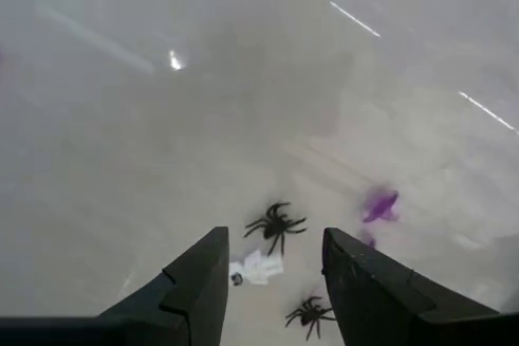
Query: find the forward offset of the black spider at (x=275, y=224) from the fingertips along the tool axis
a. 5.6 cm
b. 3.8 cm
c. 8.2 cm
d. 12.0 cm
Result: c
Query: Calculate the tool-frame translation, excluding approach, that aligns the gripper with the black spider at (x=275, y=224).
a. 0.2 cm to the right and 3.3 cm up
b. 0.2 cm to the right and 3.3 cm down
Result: b
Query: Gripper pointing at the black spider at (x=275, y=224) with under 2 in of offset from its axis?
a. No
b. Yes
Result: b
